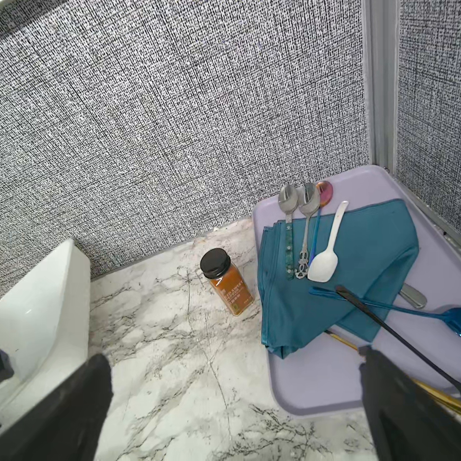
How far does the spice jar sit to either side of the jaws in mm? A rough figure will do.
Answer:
24 left
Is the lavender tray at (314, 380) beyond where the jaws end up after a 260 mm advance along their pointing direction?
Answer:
no
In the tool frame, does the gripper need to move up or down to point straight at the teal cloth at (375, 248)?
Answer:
down
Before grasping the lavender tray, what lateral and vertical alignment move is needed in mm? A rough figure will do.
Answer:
96 right; 213 down
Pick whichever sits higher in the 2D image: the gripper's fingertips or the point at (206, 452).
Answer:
the gripper's fingertips
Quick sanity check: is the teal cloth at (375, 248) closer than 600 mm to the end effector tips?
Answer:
yes
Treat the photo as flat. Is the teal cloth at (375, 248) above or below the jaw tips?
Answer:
above
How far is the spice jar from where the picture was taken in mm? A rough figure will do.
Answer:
364
